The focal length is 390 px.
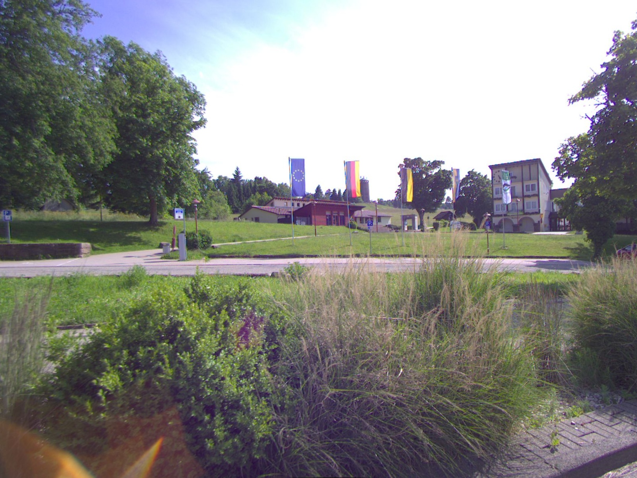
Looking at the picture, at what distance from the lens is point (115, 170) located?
31158mm

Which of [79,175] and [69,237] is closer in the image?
[69,237]

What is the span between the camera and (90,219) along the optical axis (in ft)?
112

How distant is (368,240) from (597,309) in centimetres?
3112

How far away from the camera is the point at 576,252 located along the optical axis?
33523 mm

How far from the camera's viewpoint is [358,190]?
111ft

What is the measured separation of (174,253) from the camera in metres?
24.6

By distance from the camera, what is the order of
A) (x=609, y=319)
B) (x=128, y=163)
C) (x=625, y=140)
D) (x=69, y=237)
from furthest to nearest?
(x=128, y=163) > (x=69, y=237) > (x=625, y=140) > (x=609, y=319)

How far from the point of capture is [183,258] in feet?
75.9

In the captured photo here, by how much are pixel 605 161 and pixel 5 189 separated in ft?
229

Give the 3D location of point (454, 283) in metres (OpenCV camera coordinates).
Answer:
(1.05, 0.33, 2.98)

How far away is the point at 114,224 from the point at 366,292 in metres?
35.4

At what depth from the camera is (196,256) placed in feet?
80.6

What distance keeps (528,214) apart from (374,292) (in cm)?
7570

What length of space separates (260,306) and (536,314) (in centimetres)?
522

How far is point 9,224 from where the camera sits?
89.2 feet

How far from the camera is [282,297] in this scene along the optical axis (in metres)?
8.16

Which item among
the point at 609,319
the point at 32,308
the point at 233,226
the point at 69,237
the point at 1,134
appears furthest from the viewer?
the point at 233,226

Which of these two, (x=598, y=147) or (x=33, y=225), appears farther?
(x=33, y=225)

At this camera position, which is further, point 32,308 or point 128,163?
point 128,163

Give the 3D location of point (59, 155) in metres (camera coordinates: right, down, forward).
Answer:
(-15.05, -4.66, 23.45)

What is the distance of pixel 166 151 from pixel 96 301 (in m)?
25.6

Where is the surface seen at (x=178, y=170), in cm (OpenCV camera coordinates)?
(-1207, -564, 3434)
